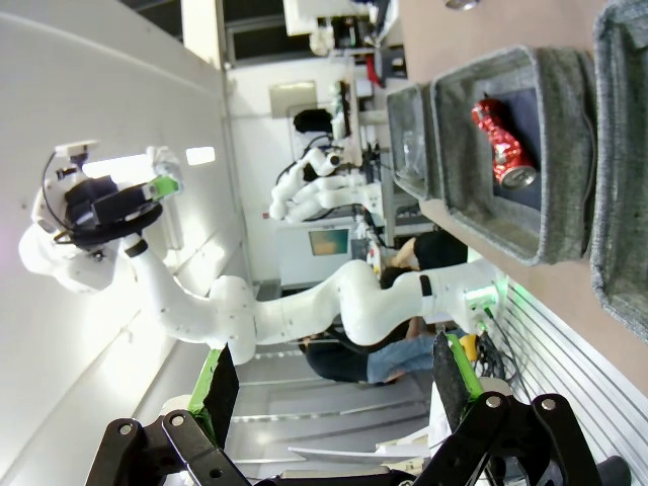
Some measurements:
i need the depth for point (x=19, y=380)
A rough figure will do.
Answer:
around 1.3 m
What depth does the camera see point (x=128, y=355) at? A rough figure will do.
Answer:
around 2.3 m
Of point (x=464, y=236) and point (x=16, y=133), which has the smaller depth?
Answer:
point (x=464, y=236)
